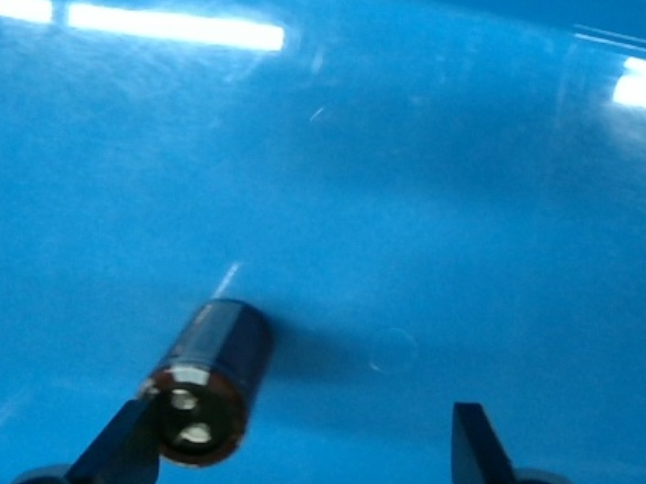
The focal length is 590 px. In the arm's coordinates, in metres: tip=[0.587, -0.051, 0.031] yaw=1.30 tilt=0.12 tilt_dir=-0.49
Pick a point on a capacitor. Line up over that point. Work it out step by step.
Capacitor: at (205, 382)
Where the gripper would land: (312, 384)
Error right in the picture ~ -0.022 m
Error up in the picture ~ 0.025 m
Picture right, in the arm's axes = (cos(yaw), sin(yaw)) = (cos(1.30), sin(1.30)) = (0.267, 0.964)
Picture up, in the arm's axes = (-sin(yaw), cos(yaw)) = (-0.964, 0.267)
Move = error right * picture right + error up * picture up = -0.022 * (0.267, 0.964) + 0.025 * (-0.964, 0.267) = (-0.030, -0.015) m
Target = tip + move = (0.587, -0.051) + (-0.030, -0.015) = (0.557, -0.066) m
Length of the move = sqrt((-0.030)**2 + (-0.015)**2) = 0.034 m
Already lined up (within 0.02 m)? 0.034 >= 0.02, so no
